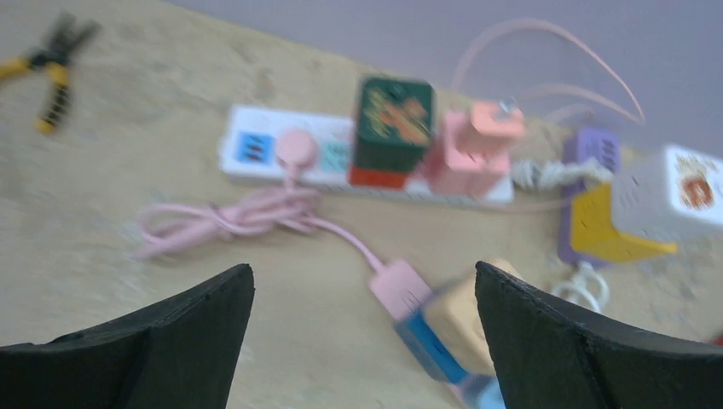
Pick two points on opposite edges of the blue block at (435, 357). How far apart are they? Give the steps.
True size ≈ 5.8 cm
Edges: (406, 319), (456, 384)
Size in the image = √((456 - 406)² + (384 - 319)²) = 82 px
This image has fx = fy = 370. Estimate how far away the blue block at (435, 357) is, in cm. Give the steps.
Distance = focal length × true size / size in the image = 370 × 5.8 / 82 = 26.2 cm
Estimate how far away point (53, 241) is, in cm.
35.3
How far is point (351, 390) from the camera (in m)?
0.335
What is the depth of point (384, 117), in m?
0.267
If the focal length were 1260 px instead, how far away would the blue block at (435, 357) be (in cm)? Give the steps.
Distance = focal length × true size / size in the image = 1260 × 5.8 / 82 = 89.1 cm
